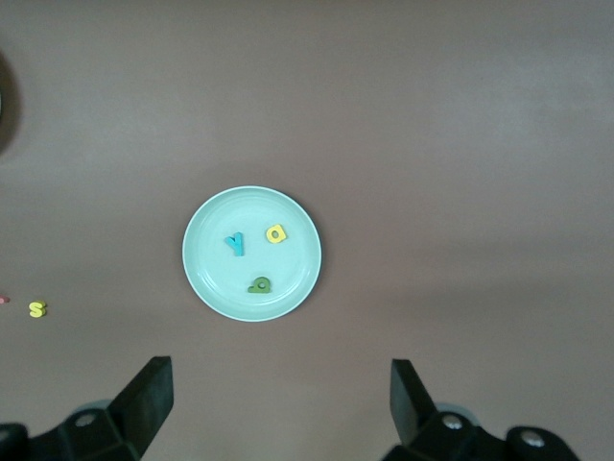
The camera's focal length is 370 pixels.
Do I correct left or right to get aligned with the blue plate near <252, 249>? left
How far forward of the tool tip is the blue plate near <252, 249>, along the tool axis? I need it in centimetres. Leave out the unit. 38.9
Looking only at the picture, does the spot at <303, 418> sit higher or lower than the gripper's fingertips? lower
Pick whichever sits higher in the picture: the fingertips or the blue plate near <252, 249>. the blue plate near <252, 249>
